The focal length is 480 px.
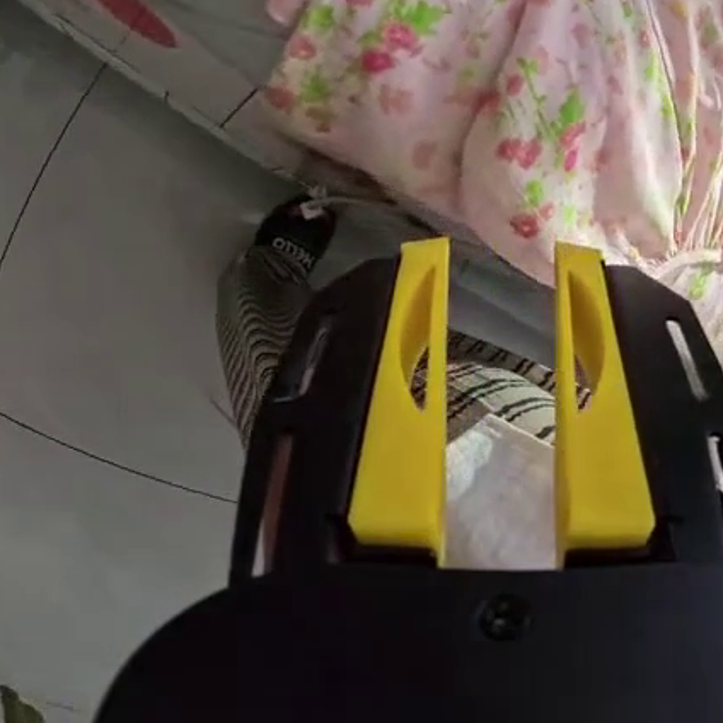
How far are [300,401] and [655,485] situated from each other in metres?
0.06

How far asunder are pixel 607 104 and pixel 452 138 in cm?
7.7

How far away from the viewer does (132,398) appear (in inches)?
36.54

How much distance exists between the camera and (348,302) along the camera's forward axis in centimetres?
10.1

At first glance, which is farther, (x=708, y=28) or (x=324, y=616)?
(x=708, y=28)

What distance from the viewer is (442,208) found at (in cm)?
21.2

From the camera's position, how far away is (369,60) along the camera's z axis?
0.15 meters

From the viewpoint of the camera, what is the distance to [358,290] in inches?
4.05

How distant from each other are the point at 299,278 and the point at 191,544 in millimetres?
646

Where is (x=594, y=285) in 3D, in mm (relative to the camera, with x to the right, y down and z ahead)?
(49, -15, 93)

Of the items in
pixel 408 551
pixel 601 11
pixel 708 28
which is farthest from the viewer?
pixel 708 28

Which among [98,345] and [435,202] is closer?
[435,202]

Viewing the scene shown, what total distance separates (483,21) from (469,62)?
18 mm

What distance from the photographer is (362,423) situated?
82mm

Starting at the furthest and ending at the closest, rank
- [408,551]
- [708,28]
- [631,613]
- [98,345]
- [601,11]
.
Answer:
[98,345] > [708,28] > [601,11] > [408,551] > [631,613]

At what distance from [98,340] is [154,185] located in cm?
30.2

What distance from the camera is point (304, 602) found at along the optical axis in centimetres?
6.0

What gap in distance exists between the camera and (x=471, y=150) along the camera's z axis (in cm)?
18.1

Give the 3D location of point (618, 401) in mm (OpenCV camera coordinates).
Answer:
(42, 8, 73)

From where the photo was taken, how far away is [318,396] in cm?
8.7

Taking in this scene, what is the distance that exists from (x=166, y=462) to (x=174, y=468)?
0.02m

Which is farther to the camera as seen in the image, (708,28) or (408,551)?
(708,28)

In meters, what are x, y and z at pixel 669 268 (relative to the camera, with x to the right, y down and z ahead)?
(0.182, -0.050, 0.242)
